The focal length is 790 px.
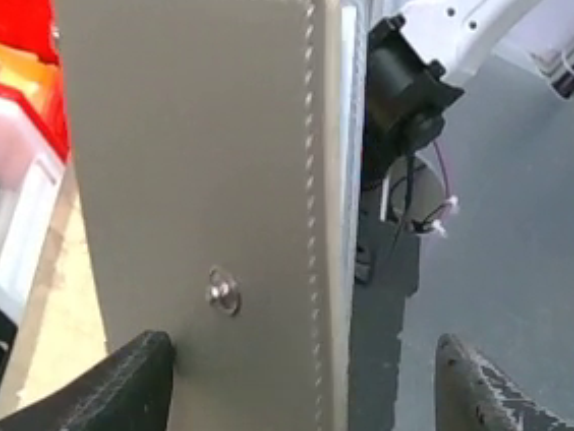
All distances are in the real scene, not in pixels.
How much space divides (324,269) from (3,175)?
1.515ft

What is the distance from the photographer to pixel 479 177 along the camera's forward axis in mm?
757

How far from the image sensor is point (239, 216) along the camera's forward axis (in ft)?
0.423

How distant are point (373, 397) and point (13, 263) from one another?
0.264 m

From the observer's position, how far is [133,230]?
158 mm

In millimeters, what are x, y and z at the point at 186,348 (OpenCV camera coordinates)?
(-19, 26, 155)

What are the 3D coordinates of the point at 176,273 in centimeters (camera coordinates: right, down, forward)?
(-2.0, 1.1, 15.0)

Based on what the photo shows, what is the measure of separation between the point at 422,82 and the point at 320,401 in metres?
0.459

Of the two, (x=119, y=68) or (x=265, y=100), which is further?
(x=119, y=68)

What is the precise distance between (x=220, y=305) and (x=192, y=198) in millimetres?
20

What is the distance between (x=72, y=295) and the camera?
53.0 cm

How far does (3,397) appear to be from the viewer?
0.476 meters

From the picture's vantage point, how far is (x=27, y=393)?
48.4 centimetres

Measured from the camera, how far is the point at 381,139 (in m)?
0.604

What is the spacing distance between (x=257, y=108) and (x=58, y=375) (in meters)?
0.420

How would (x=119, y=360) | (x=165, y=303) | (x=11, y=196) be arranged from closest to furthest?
(x=119, y=360), (x=165, y=303), (x=11, y=196)

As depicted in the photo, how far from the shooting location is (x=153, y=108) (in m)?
0.139

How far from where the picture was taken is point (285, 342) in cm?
12.8

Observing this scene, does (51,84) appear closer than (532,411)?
No

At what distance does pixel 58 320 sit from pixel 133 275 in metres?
0.376

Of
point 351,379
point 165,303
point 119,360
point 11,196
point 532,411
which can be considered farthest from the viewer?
point 351,379

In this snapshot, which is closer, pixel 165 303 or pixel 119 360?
pixel 119 360

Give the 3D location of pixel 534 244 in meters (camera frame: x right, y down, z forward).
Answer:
(0.236, 0.028, 0.738)
